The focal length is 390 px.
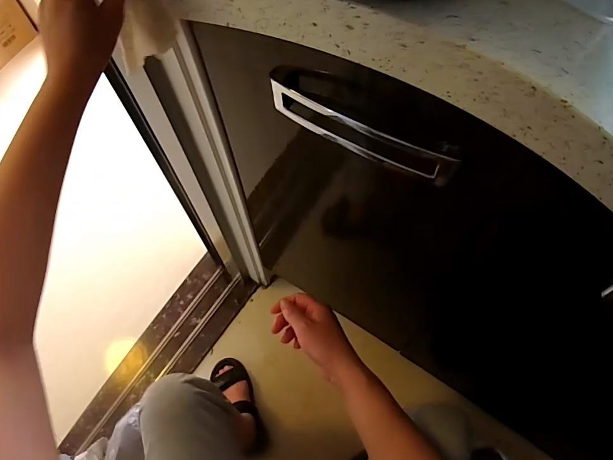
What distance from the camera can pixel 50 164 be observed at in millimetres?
232

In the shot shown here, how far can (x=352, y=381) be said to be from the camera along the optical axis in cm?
38.4

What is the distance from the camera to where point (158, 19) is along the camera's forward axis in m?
0.285

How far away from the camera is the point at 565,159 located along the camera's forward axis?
214 millimetres

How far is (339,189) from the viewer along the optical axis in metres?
1.102

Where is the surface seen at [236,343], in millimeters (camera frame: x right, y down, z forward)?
(-168, 278, 901)

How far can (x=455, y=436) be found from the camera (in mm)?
385

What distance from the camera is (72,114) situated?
245mm

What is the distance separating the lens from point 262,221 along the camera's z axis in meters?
1.026

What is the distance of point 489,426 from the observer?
2.402 ft
